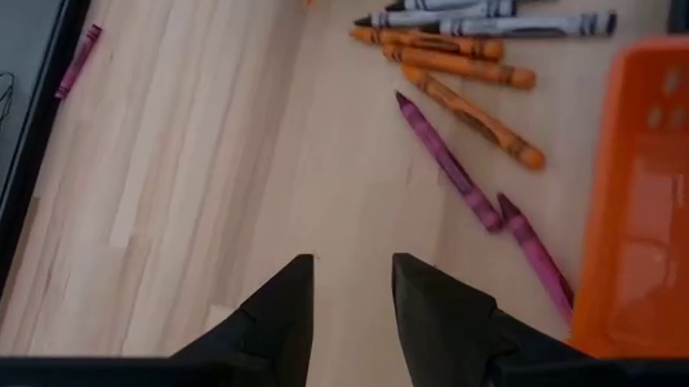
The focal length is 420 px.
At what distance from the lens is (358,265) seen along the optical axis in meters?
0.227

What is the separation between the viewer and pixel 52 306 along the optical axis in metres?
0.328

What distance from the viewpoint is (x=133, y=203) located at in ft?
1.035

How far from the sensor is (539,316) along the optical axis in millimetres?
186

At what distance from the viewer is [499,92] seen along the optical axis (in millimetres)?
218

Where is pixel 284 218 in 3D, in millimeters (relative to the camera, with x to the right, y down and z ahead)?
(-37, 15, 254)

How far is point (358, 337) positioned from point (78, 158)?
1.001ft

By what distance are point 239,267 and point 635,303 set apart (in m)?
0.203

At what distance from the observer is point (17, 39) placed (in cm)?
234.4

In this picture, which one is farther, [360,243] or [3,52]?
[3,52]

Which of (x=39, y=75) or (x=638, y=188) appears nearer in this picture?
(x=638, y=188)

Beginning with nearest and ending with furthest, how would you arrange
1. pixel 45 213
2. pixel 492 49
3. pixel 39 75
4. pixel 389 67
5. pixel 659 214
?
pixel 659 214
pixel 492 49
pixel 389 67
pixel 45 213
pixel 39 75

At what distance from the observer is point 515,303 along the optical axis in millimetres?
192

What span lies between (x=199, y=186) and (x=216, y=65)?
0.311ft

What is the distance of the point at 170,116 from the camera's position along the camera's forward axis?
321 mm

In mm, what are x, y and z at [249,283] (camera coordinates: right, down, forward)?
(-58, 55, 253)

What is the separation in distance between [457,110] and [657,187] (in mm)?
92

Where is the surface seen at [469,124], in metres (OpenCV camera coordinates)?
(0.064, -0.036, 0.221)

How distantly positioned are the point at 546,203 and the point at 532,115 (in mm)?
44

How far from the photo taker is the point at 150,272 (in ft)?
0.952

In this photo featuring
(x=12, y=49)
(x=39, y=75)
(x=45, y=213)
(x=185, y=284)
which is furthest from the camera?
(x=12, y=49)

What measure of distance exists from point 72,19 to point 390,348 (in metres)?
0.437

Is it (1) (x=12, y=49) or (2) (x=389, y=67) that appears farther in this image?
(1) (x=12, y=49)
